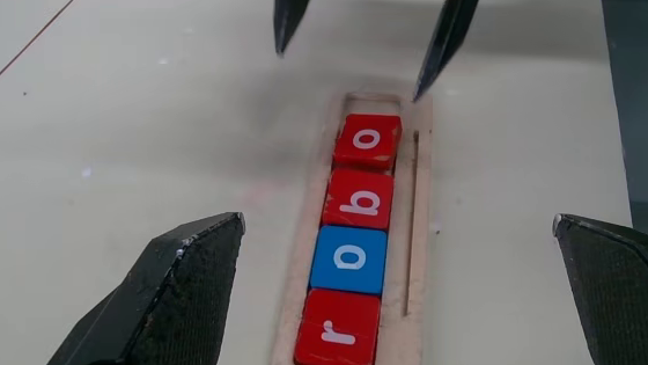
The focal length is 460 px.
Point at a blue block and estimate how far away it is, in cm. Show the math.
Position in the image: (350, 254)
Edges: (315, 255), (384, 263)
Apparent span = sqrt((384 - 315)^2 + (263 - 255)^2) = 69 px
True span ≈ 3.0 cm
Depth = focal length * true span / apparent span = 460 * 3.0 / 69 = 20.0 cm
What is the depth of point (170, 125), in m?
0.247
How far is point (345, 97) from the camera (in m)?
0.259
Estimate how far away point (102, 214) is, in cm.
21.4
